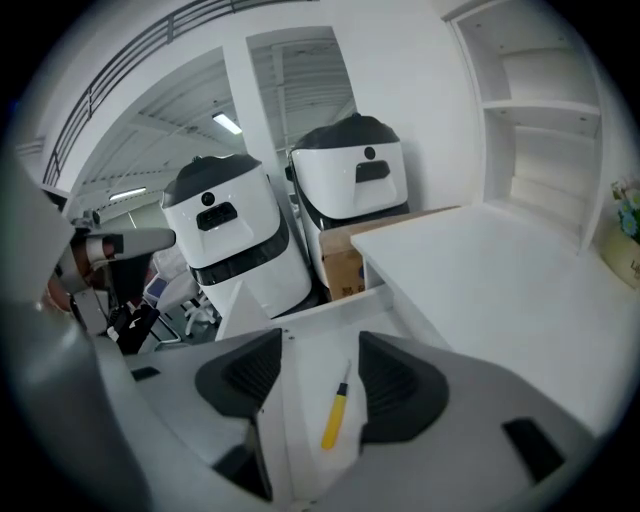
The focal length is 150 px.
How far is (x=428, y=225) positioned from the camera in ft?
0.775

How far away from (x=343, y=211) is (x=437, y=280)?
51.2 cm

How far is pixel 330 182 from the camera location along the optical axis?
21.83 inches

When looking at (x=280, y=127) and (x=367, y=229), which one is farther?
(x=280, y=127)

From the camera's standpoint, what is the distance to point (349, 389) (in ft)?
0.712

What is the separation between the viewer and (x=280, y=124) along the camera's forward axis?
122.80 inches

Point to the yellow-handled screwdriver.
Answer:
(337, 415)

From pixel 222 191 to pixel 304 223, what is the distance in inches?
17.72

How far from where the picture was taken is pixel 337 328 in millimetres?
323

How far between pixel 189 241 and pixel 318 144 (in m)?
0.648

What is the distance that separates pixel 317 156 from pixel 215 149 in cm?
451.8

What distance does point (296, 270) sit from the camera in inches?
30.97

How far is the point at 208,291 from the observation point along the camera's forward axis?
613 mm

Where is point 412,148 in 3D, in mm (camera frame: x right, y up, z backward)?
(486, 588, -640)

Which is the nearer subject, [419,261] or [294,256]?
[419,261]

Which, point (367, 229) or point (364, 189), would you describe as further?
point (364, 189)

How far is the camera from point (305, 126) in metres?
3.694

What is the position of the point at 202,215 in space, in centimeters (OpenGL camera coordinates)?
(-46.3, 16.2, -48.3)
